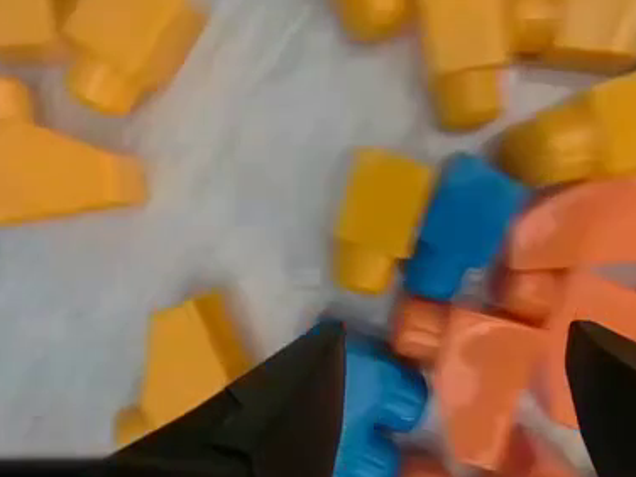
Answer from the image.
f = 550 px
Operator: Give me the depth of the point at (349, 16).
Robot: Looking through the camera, the point at (349, 16) is about 22 centimeters away.
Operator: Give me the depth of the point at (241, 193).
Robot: Looking through the camera, the point at (241, 193) is about 25 centimeters away.
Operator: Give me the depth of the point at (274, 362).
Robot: Looking through the camera, the point at (274, 362) is about 9 centimeters away.
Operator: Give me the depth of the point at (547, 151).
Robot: Looking through the camera, the point at (547, 151) is about 18 centimeters away.
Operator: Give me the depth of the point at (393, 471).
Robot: Looking through the camera, the point at (393, 471) is about 23 centimeters away.
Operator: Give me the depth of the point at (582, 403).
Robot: Looking through the camera, the point at (582, 403) is about 9 centimeters away.
